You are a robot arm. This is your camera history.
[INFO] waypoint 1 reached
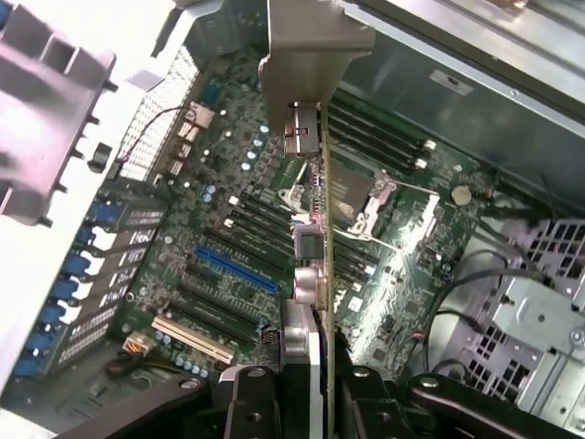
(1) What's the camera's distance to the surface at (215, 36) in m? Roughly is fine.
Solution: ~0.30 meters.
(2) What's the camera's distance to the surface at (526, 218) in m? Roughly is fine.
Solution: ~0.41 meters.
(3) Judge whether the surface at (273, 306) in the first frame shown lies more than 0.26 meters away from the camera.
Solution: Yes.
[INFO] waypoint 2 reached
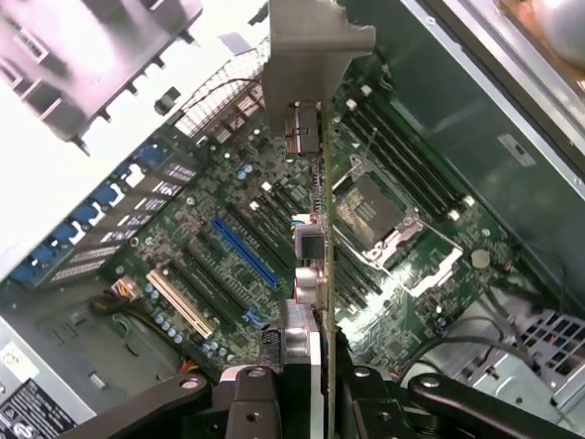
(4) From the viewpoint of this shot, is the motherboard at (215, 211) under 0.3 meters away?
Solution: No.
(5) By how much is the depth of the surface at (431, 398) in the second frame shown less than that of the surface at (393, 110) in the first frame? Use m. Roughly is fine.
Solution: 0.29 meters.
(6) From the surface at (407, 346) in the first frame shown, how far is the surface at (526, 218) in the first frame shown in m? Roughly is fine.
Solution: ~0.18 meters.
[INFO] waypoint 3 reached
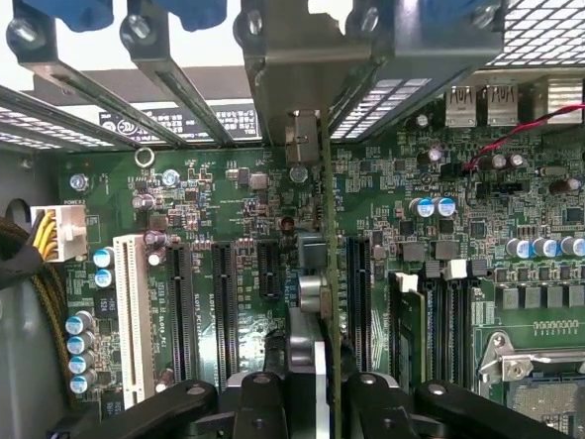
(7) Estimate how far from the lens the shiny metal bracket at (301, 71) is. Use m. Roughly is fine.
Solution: ~0.08 meters.
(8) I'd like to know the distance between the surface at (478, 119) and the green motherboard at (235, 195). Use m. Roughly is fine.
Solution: ~0.11 meters.
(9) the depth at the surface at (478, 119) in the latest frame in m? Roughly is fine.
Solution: ~0.17 meters.
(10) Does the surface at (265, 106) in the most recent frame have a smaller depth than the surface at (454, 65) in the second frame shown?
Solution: Yes.
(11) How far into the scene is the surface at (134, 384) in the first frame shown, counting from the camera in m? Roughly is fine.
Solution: ~0.34 meters.
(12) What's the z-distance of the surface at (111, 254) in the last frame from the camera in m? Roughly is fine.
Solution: ~0.17 meters.
